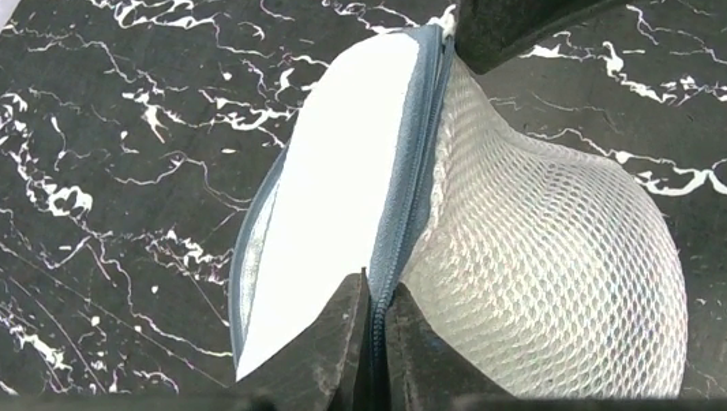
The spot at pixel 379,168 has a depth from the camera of 15 centimeters.
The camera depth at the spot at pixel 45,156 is 46 centimeters.
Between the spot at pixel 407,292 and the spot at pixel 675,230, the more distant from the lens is the spot at pixel 675,230.
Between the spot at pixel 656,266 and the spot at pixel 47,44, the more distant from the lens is the spot at pixel 47,44.
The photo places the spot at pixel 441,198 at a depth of 15 centimeters.
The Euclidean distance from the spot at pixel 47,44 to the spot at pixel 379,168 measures 46 centimeters.
